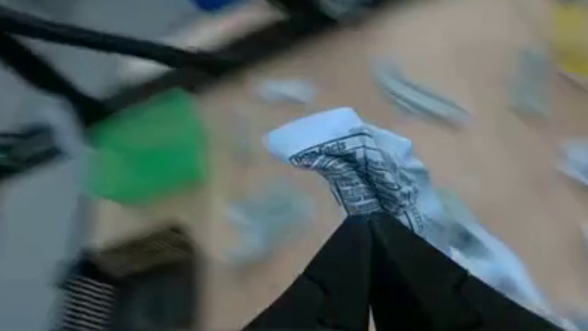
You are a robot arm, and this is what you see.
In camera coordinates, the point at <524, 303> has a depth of 37 cm.
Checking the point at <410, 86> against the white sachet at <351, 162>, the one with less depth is the white sachet at <351, 162>.
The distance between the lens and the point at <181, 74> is 73 cm.
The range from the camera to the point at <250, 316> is 47 cm.
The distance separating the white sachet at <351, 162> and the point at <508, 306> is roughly 6 cm.
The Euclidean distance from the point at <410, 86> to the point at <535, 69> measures 13 cm.
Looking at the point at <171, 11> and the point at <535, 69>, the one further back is the point at <171, 11>.
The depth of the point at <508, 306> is 6 cm.
